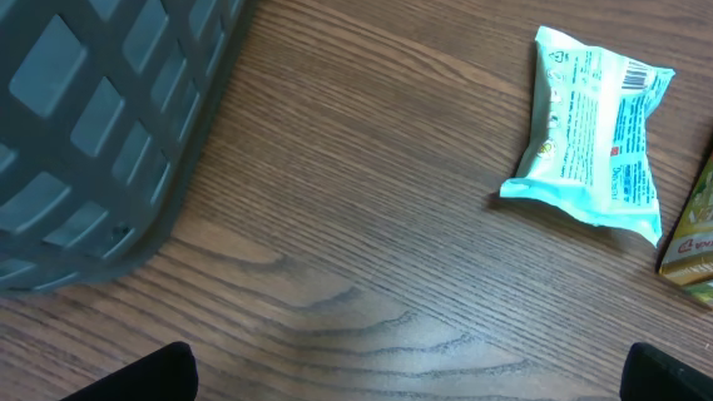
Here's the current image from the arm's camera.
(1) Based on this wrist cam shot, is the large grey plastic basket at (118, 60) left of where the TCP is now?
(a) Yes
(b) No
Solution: a
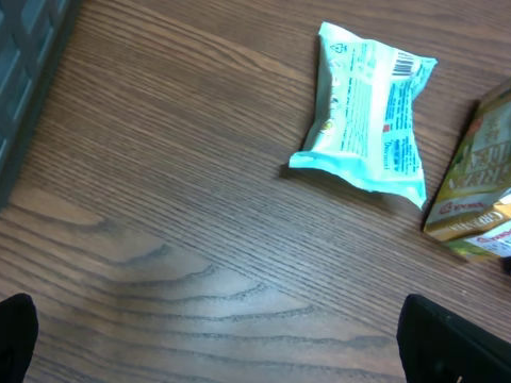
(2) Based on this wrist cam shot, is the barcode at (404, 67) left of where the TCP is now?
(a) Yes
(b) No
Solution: b
